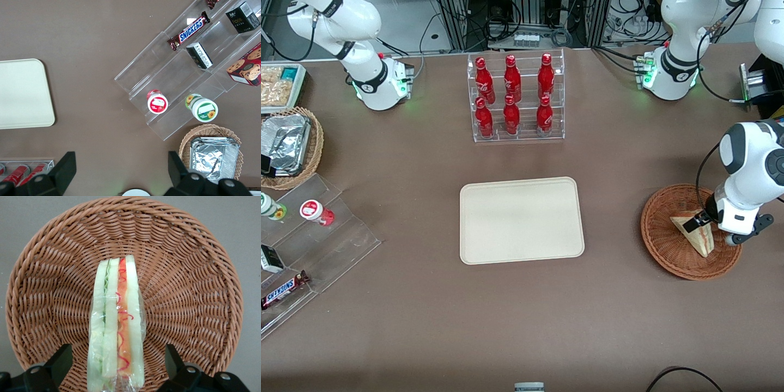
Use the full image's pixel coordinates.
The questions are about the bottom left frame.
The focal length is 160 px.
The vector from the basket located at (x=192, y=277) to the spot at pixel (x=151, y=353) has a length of 131 mm.
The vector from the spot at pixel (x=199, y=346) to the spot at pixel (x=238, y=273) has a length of 129 mm.
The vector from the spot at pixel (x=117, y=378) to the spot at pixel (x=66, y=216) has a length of 170 mm.
